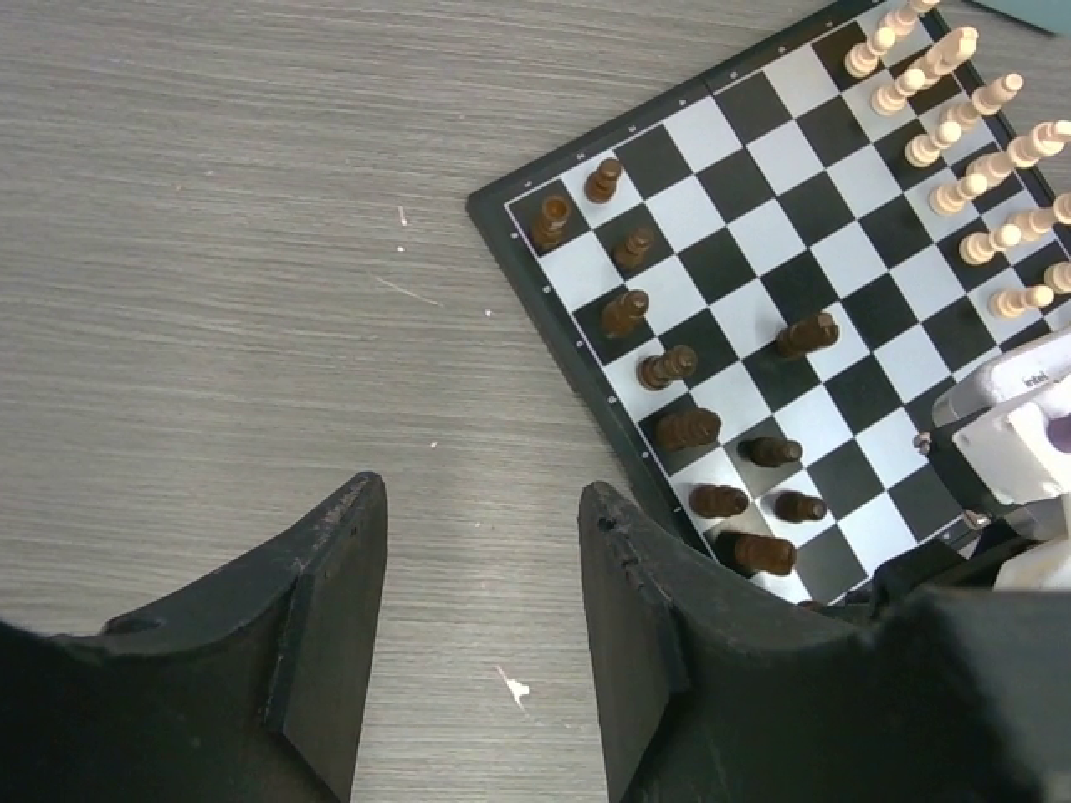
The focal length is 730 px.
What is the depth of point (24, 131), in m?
0.363
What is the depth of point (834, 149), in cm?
38.1
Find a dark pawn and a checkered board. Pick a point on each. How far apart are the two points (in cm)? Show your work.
Dark pawn: pixel (814, 333), depth ≈ 33.7 cm
Checkered board: pixel (770, 183), depth ≈ 37.6 cm
Difference across the image ≈ 8.3 cm
Depth difference = 37.6 − 33.7 = 3.9 cm
Total distance = √(difference across the image² + depth difference²) = √(8.3² + 3.9²) = 9.2 cm
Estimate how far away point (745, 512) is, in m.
0.357
